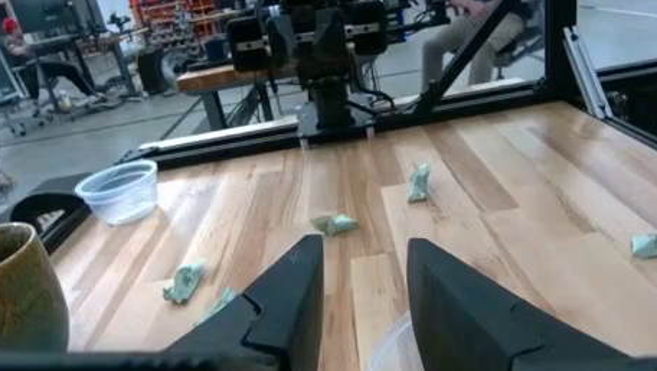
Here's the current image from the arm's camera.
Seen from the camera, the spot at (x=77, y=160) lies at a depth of 134.5 inches.
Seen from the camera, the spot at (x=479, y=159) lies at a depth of 23.2 inches.
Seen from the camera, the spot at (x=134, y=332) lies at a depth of 15.9 inches.
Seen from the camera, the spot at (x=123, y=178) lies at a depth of 26.2 inches.
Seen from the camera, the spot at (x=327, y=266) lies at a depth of 17.4 inches.
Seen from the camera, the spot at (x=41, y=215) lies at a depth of 25.0 inches.
